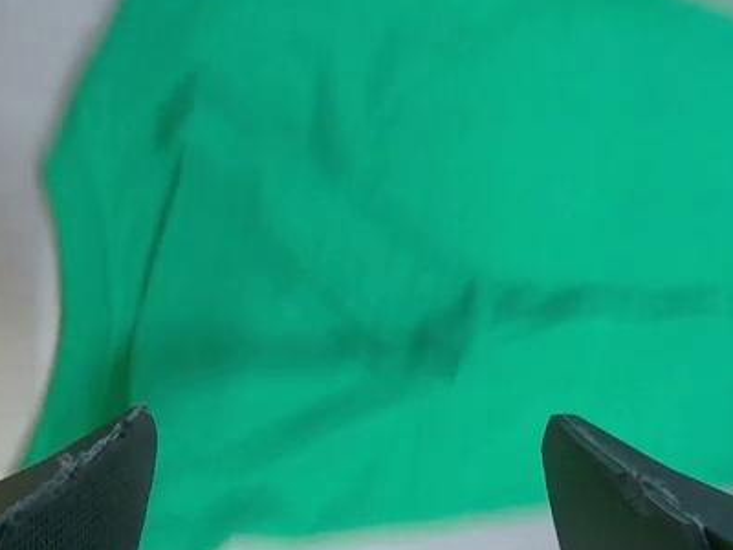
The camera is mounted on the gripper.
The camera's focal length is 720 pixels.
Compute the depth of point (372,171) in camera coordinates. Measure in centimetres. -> ~34.3 cm
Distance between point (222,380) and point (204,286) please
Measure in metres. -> ~0.042 m
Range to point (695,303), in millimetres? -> ~455 mm
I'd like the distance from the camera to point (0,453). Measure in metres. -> ~0.276 m
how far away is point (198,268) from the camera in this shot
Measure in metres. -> ~0.307 m
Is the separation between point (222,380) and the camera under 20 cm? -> No
